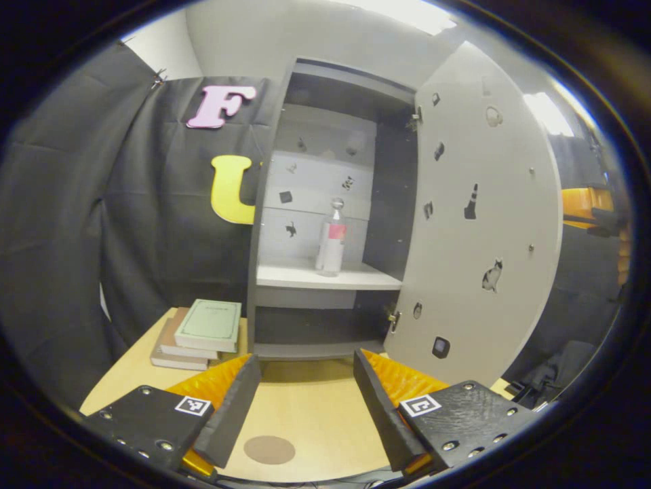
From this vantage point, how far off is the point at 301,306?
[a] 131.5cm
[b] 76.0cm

[b]

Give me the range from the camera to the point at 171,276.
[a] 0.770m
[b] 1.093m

[a]

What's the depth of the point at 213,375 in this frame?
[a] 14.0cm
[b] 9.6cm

[b]

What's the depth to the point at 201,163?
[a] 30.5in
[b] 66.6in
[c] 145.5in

[a]

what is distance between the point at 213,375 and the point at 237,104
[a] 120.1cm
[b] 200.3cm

[a]

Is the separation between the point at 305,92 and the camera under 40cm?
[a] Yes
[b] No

[b]

